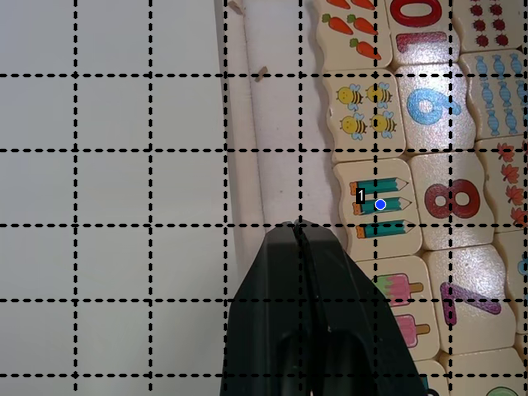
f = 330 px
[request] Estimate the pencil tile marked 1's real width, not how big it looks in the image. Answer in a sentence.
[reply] The true width of the pencil tile marked 1 is 2.8 cm.
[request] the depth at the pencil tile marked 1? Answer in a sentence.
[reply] In this image, the depth of the pencil tile marked 1 is roughly 11.7 cm.
